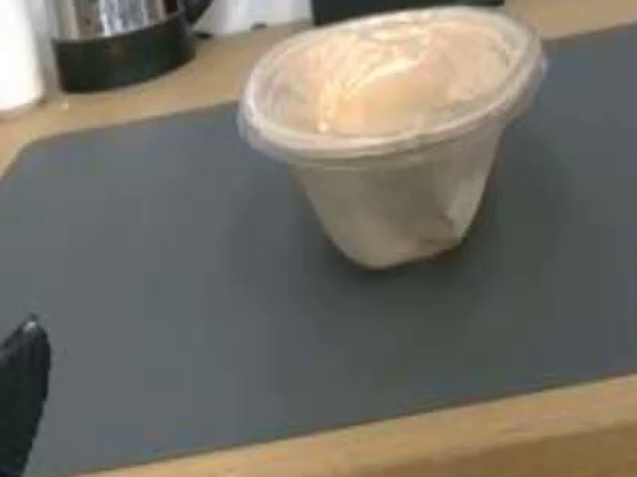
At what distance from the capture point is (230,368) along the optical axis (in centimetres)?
31.9

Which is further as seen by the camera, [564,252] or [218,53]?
[218,53]

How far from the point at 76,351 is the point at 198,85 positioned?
39.1 cm

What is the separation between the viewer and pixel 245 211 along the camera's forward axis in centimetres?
44.8

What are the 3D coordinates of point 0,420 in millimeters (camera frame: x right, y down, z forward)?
(-43, 19, 99)

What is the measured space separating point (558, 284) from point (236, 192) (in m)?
0.216

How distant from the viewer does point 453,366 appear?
29.5 centimetres

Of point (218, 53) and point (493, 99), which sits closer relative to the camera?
point (493, 99)

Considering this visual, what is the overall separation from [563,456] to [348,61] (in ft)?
0.812

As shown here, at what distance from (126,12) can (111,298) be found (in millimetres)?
400

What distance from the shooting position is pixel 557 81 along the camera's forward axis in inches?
21.46

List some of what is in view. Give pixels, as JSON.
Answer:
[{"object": "bowl", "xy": [391, 131]}]

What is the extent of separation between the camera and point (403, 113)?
0.443 metres

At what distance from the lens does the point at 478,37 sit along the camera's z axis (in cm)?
42.8

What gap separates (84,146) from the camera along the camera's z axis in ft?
1.963

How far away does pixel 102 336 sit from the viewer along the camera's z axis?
14.03 inches

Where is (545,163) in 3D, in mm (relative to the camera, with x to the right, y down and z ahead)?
(129, -32, 434)

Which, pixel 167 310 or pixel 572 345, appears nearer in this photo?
pixel 572 345
